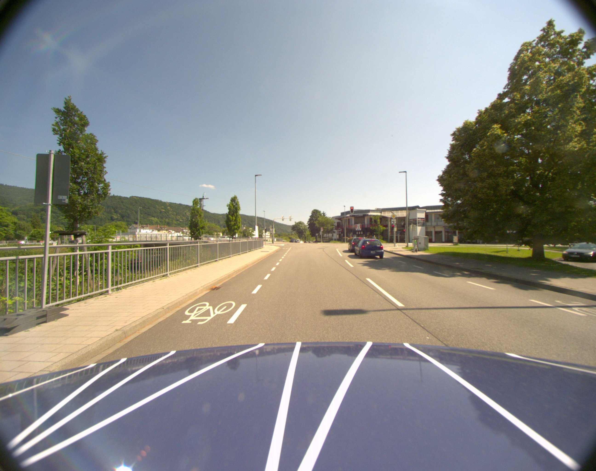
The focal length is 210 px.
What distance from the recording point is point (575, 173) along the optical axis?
7.74m

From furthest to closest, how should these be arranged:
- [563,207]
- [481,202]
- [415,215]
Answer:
[415,215], [481,202], [563,207]

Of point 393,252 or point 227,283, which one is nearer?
point 227,283

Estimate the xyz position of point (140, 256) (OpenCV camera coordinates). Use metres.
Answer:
(-5.03, 0.58, 6.61)

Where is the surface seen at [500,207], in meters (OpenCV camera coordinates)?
(10.56, -1.61, 10.99)

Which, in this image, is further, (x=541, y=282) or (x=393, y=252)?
(x=393, y=252)

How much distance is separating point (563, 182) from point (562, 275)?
3.77m

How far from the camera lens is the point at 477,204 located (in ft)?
37.2

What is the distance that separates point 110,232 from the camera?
7266 millimetres

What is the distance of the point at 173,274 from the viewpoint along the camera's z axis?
8692 millimetres

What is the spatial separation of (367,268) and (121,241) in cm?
1019

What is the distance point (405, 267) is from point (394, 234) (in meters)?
45.3

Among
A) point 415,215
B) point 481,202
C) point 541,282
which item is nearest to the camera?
point 541,282

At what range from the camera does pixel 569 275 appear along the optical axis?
7543mm

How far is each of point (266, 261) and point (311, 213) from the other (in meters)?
64.9

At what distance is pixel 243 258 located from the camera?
15.8 m

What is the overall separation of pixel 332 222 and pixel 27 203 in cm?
5760

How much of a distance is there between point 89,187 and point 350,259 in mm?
13011

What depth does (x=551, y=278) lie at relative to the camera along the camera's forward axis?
7193 mm

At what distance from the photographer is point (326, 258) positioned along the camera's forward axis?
49.7 ft

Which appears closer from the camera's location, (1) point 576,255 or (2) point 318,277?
(2) point 318,277

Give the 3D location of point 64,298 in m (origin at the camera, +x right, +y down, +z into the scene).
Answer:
(-5.69, 1.48, 5.08)

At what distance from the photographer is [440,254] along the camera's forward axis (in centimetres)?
1595
